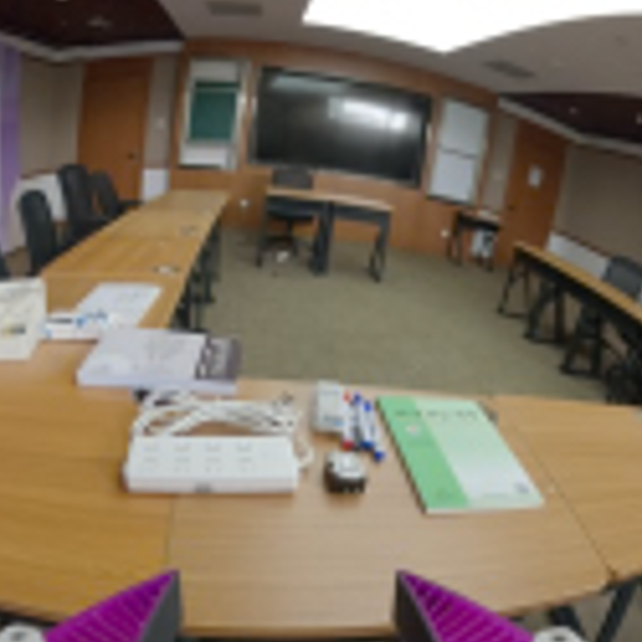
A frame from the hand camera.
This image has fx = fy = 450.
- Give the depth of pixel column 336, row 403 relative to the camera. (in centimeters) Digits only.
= 73.0
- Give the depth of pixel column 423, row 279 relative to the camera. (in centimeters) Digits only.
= 486.0
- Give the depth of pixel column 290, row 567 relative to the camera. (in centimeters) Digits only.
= 43.3
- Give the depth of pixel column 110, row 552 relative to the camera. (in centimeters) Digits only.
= 40.3
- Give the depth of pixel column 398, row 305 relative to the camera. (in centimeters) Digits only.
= 380.6
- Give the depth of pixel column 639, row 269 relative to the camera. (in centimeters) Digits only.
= 374.1
